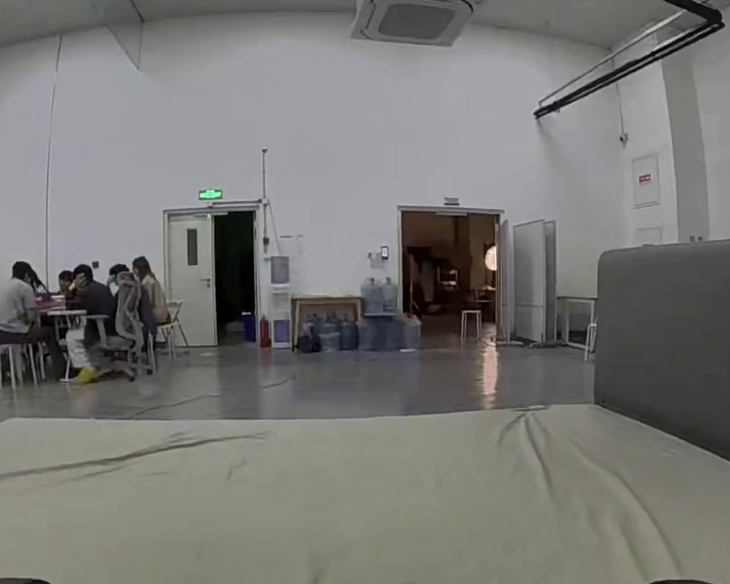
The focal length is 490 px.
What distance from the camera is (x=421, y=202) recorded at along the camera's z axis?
23.846ft

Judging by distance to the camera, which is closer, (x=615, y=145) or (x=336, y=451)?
(x=336, y=451)

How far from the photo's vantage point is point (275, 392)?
4.147 m

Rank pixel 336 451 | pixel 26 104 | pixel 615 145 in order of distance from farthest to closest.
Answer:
pixel 615 145
pixel 26 104
pixel 336 451

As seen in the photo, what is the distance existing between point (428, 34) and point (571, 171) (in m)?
4.386

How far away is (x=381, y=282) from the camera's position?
7.117 metres

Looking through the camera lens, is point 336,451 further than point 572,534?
Yes

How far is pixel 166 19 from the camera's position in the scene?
21.613 ft

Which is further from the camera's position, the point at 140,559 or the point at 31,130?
the point at 31,130

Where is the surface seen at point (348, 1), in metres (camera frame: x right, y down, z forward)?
(-0.204, -4.377, 6.639)

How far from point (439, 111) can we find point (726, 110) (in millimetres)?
4370

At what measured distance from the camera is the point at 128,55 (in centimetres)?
616.1

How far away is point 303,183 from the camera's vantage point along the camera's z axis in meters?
7.014

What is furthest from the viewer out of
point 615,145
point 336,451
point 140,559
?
point 615,145

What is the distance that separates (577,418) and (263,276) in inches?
234.83

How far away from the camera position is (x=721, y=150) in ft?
19.431

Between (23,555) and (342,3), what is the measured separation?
7749 millimetres

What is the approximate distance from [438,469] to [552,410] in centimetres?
63.6

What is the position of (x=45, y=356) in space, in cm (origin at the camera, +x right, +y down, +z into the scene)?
(-331.4, 60.7, 439.3)

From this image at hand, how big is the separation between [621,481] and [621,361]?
583 mm

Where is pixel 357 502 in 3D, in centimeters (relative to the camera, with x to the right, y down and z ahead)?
(-1.1, 38.0, 83.4)

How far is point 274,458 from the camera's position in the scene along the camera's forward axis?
107.4 cm

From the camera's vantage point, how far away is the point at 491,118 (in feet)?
24.225
